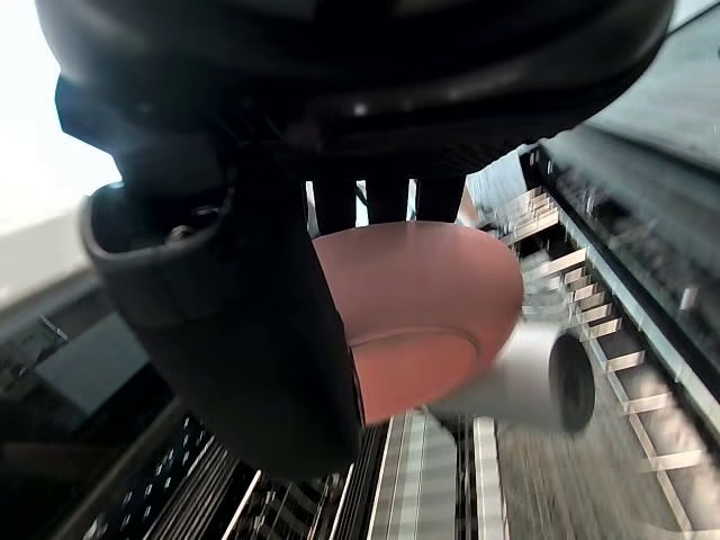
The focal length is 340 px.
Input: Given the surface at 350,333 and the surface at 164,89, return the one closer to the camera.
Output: The surface at 164,89 is closest.
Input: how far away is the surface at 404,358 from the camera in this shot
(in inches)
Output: The surface at 404,358 sits about 5.6 in away.
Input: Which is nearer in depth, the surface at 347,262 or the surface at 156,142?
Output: That would be the surface at 156,142.
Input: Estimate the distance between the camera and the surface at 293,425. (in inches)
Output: 2.8 in.
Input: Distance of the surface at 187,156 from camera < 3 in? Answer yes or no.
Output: Yes
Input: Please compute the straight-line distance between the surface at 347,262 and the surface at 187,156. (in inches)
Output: Close to 2.6 in.
